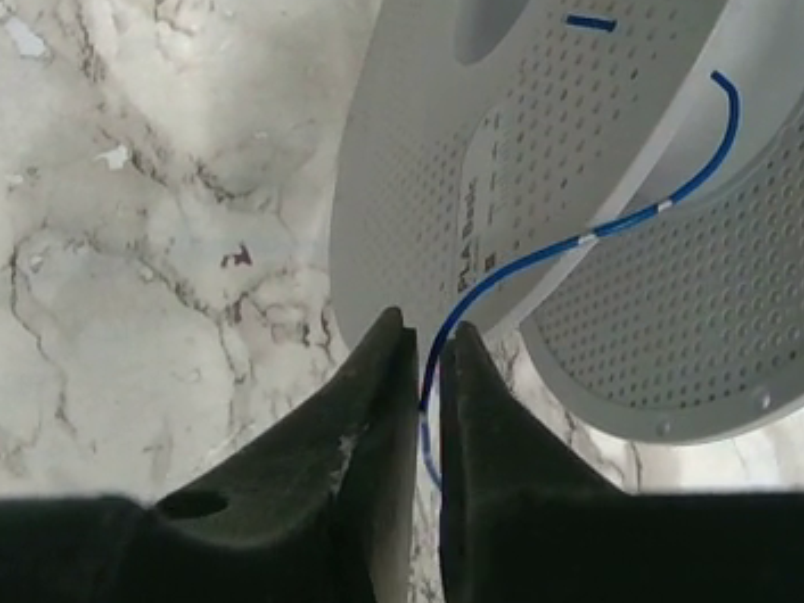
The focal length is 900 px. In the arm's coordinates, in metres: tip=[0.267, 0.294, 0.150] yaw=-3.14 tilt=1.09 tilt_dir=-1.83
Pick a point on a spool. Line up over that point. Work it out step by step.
Spool: at (782, 64)
Where the gripper would land: (250, 356)
Error right in the image ~ 0.077 m
Error up in the image ~ 0.058 m
Image right, in the arm's axes = (cos(yaw), sin(yaw)) = (cos(-3.14), sin(-3.14)) = (-1.000, -0.002)
Image up, in the arm's axes = (-sin(yaw), cos(yaw)) = (0.002, -1.000)
Move = error right * image right + error up * image up = 0.077 * (-1.000, -0.002) + 0.058 * (0.002, -1.000) = (-0.077, -0.058) m
Target = tip + move = (0.267, 0.294) + (-0.077, -0.058) = (0.190, 0.236) m
Distance to move = sqrt((-0.077)**2 + (-0.058)**2) = 0.096 m
Already lined up (within 0.02 m)? 0.096 >= 0.02, so no
